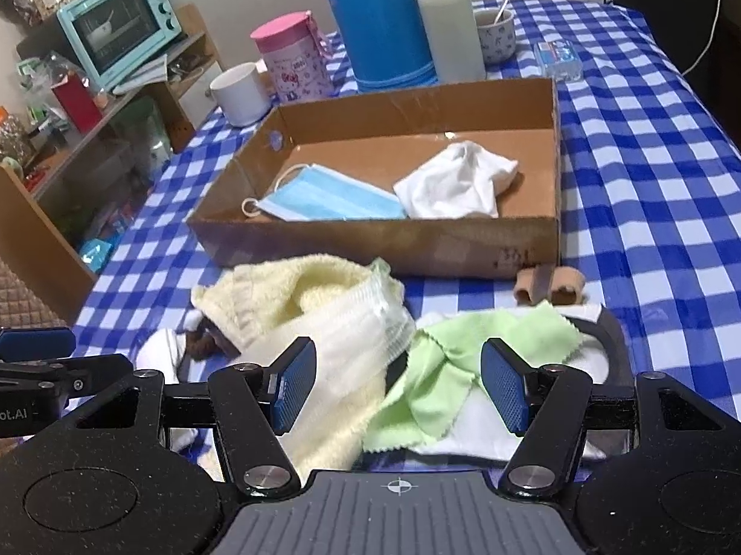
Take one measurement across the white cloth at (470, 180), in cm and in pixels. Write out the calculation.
Actual span ≈ 10.3 cm
Opposite edges: (400, 180), (513, 180)
Apparent span = 513 - 400 = 113 px
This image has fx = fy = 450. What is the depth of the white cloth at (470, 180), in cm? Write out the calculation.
Depth = focal length × actual span / apparent span = 450 × 10.3 / 113 = 41.0 cm
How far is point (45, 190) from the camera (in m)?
0.749
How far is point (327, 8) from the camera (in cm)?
123.9
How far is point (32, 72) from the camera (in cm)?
88.3
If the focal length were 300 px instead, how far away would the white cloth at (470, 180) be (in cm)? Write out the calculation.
Depth = focal length × actual span / apparent span = 300 × 10.3 / 113 = 27.3 cm
